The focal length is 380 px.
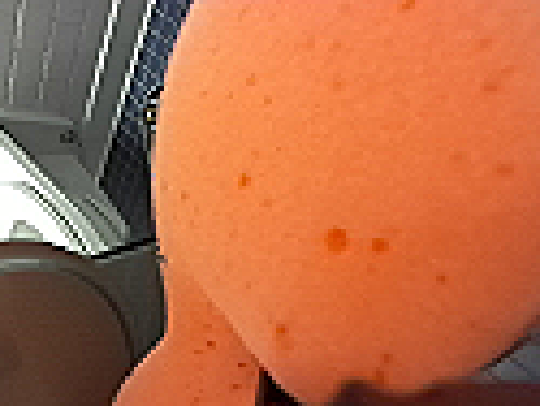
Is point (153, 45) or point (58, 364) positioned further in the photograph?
point (153, 45)

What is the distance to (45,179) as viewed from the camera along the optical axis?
2.557 feet

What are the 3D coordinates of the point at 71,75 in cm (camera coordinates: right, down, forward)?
(-52.9, -34.0, 96.1)

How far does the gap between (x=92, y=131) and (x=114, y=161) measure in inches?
5.13

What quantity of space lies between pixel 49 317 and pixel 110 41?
1001mm

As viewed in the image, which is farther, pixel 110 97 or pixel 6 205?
pixel 110 97

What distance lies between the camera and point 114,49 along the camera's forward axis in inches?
39.39

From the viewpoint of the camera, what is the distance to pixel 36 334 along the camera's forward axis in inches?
6.30

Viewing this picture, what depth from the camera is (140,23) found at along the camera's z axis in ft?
3.311

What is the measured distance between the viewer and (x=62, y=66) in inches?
36.71

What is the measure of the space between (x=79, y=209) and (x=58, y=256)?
65.6 centimetres

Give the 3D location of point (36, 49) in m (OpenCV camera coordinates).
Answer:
(-0.565, -0.373, 0.867)

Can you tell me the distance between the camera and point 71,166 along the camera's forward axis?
0.997 metres

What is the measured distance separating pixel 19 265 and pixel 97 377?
7.3 centimetres

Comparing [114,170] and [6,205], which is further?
[114,170]

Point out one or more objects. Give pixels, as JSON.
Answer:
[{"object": "sponge", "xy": [369, 183]}]

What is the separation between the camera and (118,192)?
1195 mm

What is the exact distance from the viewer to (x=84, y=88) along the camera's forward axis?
39.74 inches
